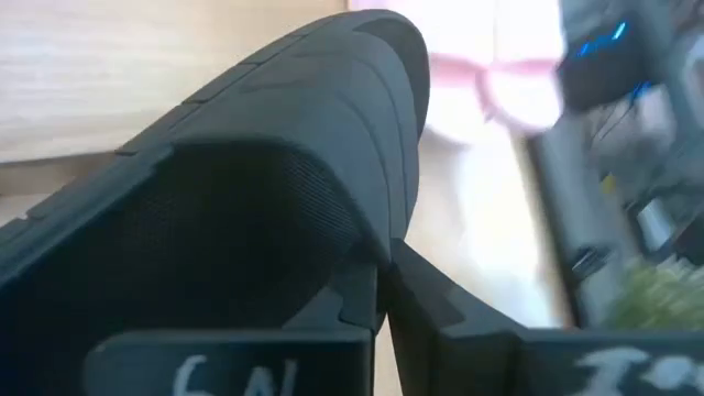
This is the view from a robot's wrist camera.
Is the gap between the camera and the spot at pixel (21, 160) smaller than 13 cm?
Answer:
no
